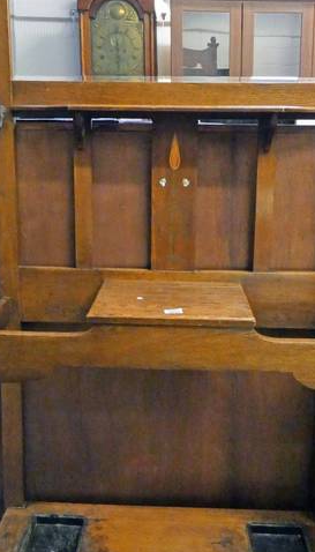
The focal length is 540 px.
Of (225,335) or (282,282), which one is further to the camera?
(282,282)

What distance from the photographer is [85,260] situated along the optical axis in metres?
1.51

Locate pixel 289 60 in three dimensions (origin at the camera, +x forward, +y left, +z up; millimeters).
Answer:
(1592, -401, 657)

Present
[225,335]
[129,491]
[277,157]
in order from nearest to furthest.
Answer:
[225,335] < [277,157] < [129,491]

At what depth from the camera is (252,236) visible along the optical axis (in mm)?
1474

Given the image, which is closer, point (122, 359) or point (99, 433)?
point (122, 359)

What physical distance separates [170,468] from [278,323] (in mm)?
555

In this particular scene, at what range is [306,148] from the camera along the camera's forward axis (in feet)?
4.62

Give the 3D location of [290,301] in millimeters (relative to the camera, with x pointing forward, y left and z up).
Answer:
(1483, -364, -70)

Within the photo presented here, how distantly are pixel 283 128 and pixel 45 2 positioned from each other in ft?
2.72

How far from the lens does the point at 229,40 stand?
1.74 m

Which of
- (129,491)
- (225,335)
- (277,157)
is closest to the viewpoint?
(225,335)

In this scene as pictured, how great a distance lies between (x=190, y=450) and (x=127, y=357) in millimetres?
566

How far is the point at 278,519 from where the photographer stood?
1606 millimetres

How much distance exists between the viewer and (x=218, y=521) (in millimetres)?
1601

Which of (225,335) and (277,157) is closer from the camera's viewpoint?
(225,335)

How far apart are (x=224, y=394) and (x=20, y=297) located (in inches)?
25.4

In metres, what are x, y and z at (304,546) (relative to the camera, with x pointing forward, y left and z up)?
(1.52, -0.40, -0.73)

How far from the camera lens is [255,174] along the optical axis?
56.8 inches

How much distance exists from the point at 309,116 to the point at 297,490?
108 cm

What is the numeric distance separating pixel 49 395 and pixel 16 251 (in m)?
0.44

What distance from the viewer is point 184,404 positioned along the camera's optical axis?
1.62 metres

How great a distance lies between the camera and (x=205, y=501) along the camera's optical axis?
1.68m
